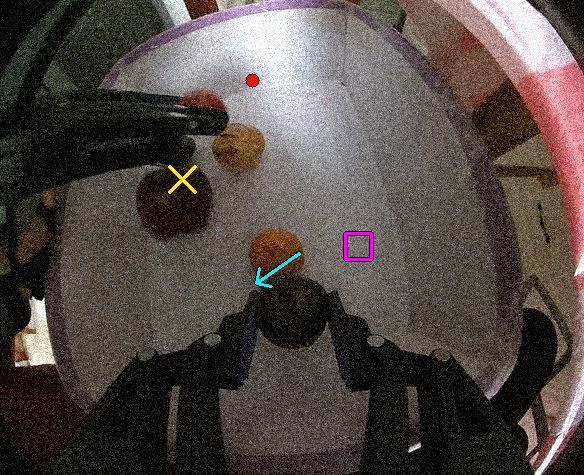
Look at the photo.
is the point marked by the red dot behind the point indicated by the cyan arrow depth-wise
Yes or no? Yes.
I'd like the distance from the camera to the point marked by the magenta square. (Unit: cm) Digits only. 18.1
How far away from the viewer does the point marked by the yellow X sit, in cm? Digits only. 15.0
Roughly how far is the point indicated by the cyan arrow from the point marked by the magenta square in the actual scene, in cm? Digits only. 8.9
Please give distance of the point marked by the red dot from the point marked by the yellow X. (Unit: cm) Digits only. 16.0
